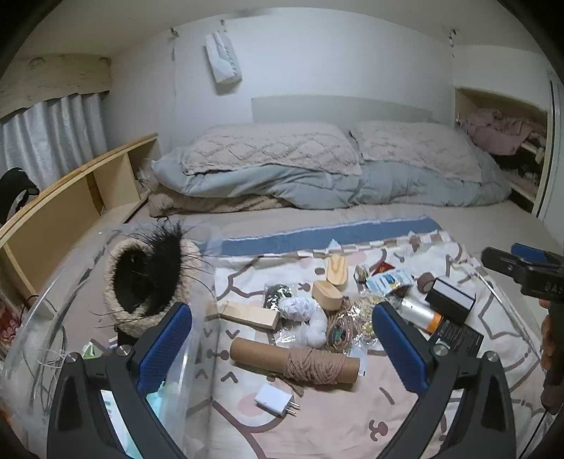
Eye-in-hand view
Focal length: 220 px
Please report the distance between the lens and the point at (440, 309). No need to be exact.
30 centimetres
Which is the far one, the point at (353, 370) or the point at (302, 114)?
The point at (302, 114)
How far off is the point at (268, 297) from whoever took this picture? No need to be exact.
43 centimetres
What's the distance from my viewpoint to the point at (306, 284)? No need to be exact.
45 centimetres
Less than 70 centimetres between the lens and the point at (401, 112)?
No
Compute the depth of the point at (295, 238) in camera coordinates. No need to be exact.
59 centimetres
